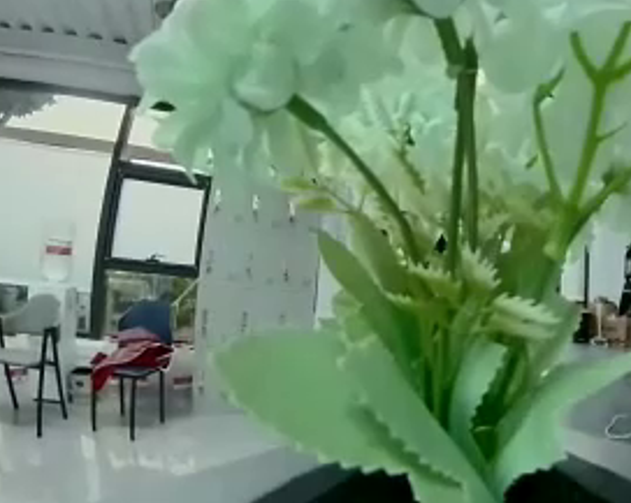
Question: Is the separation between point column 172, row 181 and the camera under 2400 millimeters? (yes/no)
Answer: No

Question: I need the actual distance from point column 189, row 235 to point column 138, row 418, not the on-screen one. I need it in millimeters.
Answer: Around 1667 millimeters, point to point.

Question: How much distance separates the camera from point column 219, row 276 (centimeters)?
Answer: It's about 268.2 centimeters away.

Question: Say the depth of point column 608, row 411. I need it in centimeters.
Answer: About 169.3 centimeters from the camera.

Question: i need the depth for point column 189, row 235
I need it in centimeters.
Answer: Approximately 340.0 centimeters.

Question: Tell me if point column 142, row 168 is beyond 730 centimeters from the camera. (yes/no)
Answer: No

